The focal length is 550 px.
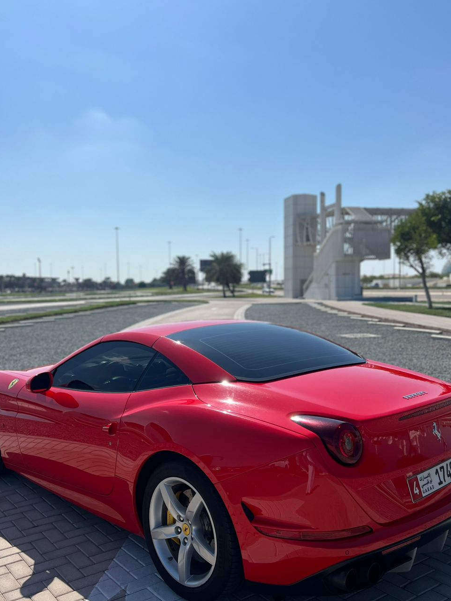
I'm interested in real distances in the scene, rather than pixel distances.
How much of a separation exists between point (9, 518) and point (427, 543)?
111 inches

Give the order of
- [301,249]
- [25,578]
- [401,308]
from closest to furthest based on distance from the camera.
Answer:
[25,578] → [401,308] → [301,249]

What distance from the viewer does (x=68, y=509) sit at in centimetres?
397

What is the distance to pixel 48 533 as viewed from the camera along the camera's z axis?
355 centimetres

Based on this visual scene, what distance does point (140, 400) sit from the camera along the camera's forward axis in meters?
3.09

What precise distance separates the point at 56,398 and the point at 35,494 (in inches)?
43.0

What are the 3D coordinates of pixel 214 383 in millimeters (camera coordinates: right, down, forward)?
(-57, 444, 2905)

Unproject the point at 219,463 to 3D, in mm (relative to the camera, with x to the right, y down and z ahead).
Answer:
(-29, 747, 2475)

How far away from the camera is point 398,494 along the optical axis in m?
2.40

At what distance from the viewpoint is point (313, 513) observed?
2.27 meters

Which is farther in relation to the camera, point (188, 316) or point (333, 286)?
point (333, 286)

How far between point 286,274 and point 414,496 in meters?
59.4

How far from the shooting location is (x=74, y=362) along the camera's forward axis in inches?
155

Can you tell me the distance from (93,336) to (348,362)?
14.2 metres

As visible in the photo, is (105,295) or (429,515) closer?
(429,515)

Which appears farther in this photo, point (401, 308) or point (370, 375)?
point (401, 308)

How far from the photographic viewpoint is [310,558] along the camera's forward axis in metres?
2.27

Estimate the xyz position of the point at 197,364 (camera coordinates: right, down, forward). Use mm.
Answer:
(-157, 362, 3056)

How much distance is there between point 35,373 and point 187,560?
2.28 meters

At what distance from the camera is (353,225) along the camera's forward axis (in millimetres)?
48391

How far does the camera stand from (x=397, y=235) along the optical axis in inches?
1275

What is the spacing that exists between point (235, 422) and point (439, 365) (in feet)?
27.6

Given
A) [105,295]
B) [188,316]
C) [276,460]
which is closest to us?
[276,460]
